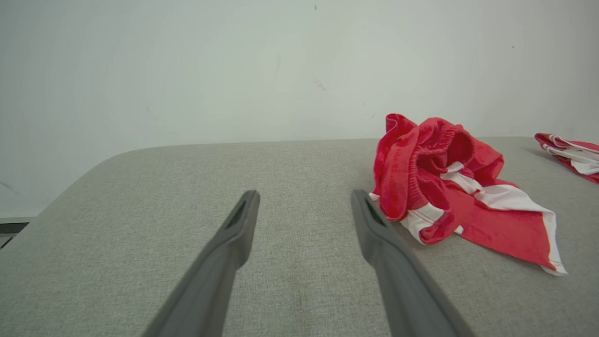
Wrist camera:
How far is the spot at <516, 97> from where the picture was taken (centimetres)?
69.1
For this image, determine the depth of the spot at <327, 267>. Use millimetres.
203
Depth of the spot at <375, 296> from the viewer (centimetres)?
18.5
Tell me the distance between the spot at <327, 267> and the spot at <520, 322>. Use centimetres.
15.7
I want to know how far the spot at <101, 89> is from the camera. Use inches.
20.9
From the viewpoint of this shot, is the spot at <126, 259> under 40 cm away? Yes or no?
Yes
